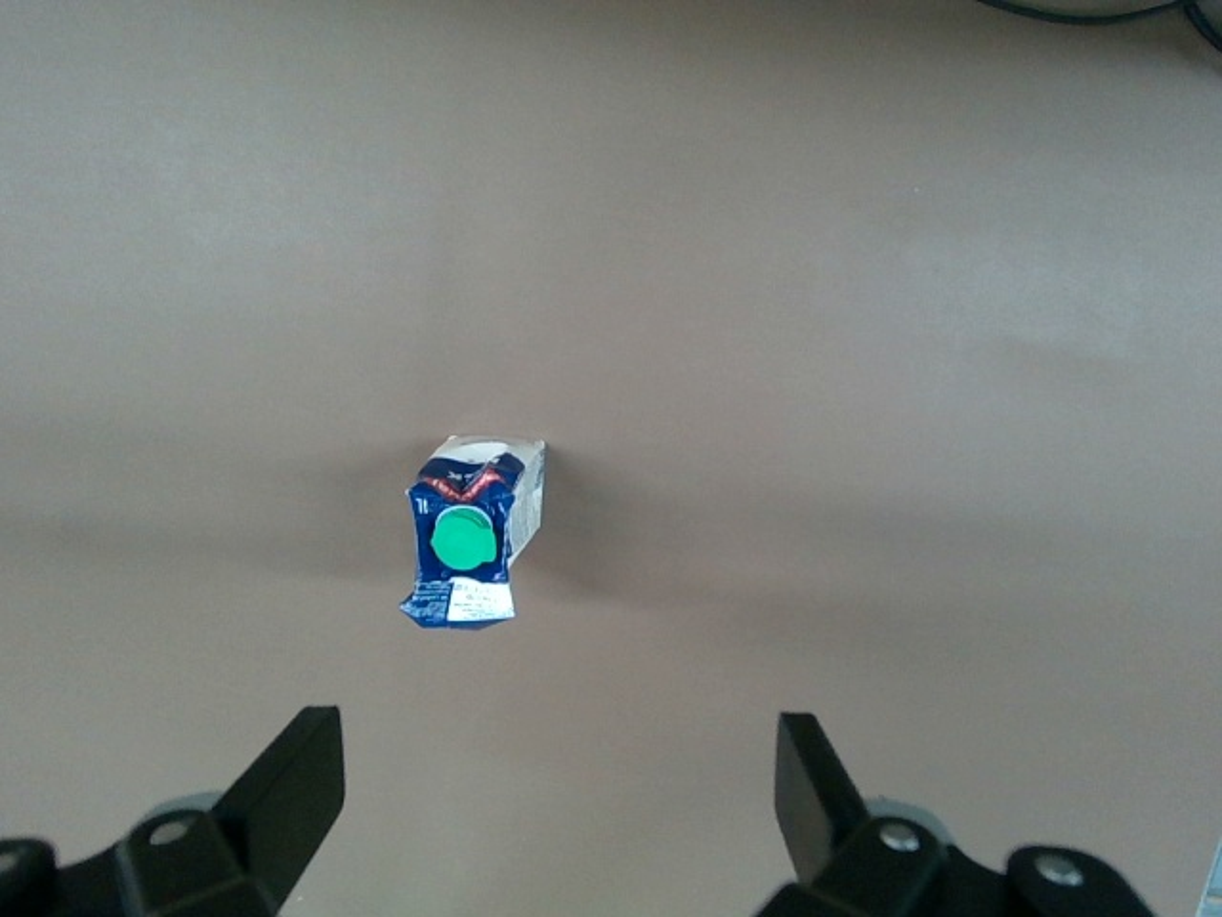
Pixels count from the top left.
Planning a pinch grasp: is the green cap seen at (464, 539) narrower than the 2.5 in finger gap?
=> yes
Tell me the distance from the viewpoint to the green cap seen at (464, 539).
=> roughly 39.8 cm
